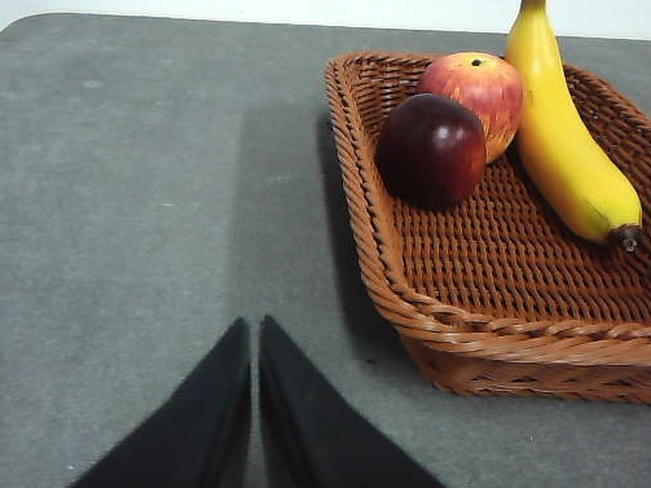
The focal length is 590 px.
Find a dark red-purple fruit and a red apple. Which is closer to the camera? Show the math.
Dark red-purple fruit: at (430, 150), depth ≈ 32.8 cm
Red apple: at (475, 91), depth ≈ 36.3 cm
Compare the depths: 32.8 < 36.3
Answer: dark red-purple fruit
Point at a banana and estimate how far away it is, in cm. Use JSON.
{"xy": [563, 135], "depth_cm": 36.0}
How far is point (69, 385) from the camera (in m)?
0.249
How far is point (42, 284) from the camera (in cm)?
30.0
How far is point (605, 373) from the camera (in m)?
0.225
